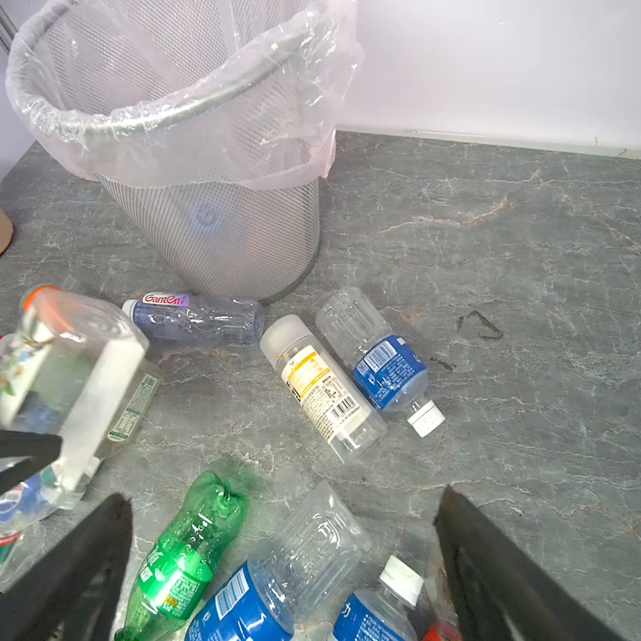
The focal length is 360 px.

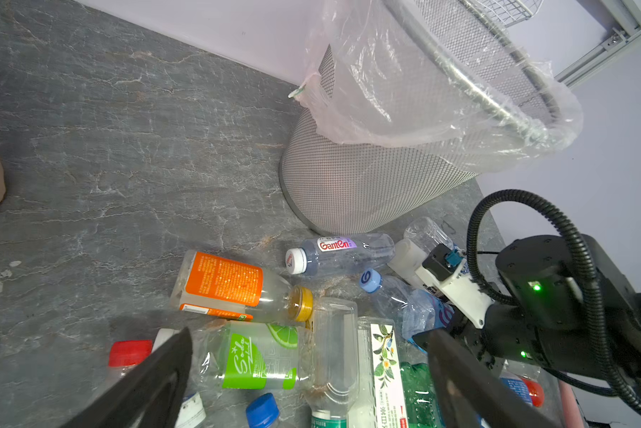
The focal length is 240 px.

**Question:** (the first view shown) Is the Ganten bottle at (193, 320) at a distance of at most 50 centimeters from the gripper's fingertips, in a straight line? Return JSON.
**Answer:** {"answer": true}

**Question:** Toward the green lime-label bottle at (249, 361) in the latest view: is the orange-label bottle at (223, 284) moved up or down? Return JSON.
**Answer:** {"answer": "down"}

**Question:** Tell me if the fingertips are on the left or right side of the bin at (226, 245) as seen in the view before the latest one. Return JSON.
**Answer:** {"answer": "right"}

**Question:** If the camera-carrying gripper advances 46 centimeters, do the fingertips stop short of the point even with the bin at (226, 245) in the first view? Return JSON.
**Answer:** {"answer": false}

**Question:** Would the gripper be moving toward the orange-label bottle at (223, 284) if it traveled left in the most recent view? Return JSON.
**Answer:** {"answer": true}

